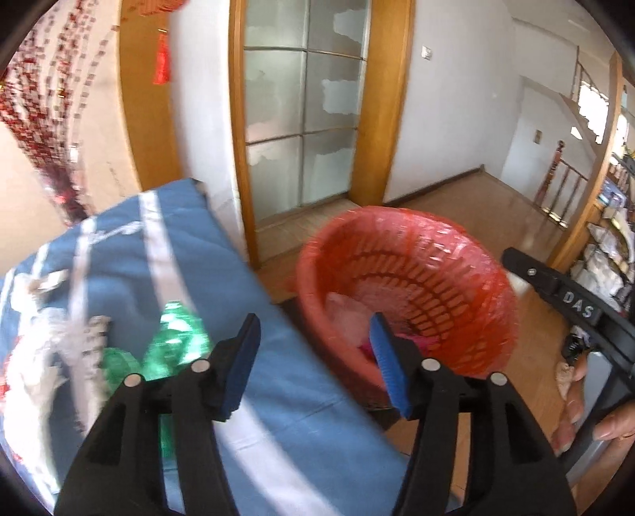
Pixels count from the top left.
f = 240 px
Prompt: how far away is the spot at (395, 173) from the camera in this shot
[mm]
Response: roughly 1560 millimetres

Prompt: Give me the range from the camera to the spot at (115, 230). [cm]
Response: roughly 27.8 centimetres

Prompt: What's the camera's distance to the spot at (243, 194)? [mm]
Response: roughly 931 millimetres

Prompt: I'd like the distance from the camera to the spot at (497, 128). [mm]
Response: roughly 2502 millimetres

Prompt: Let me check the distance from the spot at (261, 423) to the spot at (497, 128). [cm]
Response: roughly 421.6 centimetres

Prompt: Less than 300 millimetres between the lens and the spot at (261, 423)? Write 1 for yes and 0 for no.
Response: 1

